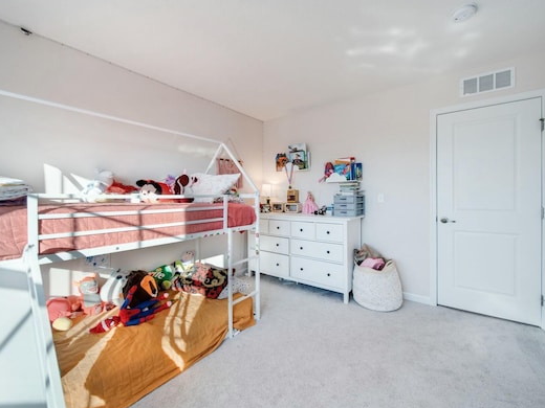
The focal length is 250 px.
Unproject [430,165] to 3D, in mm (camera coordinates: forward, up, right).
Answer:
(2568, 406, 1657)

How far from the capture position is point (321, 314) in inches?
97.7

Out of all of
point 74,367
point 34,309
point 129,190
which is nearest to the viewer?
point 34,309

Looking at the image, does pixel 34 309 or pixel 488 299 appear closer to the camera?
pixel 34 309

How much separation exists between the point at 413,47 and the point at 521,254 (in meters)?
2.05

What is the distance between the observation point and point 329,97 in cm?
304

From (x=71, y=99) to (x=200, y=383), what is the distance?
2350 millimetres

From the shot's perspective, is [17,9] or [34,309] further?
[17,9]

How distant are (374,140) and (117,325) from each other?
3.05 metres

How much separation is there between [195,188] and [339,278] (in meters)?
1.80

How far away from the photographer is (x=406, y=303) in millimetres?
2683

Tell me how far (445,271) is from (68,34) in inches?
154

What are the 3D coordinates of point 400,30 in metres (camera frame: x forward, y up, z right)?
(1.80, 1.29, 0.95)

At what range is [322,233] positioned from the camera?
2841 millimetres

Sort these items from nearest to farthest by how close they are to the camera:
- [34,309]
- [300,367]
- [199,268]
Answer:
[34,309], [300,367], [199,268]

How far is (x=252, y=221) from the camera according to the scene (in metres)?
2.37

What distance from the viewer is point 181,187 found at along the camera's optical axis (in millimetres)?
2445

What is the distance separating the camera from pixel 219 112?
3268 millimetres

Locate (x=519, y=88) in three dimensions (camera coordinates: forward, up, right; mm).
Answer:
(2142, 1035, 2200)

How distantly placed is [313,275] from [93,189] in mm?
2288

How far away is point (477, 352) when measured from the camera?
1.85 meters

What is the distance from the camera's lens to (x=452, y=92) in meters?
2.44

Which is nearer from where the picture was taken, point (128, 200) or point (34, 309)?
point (34, 309)
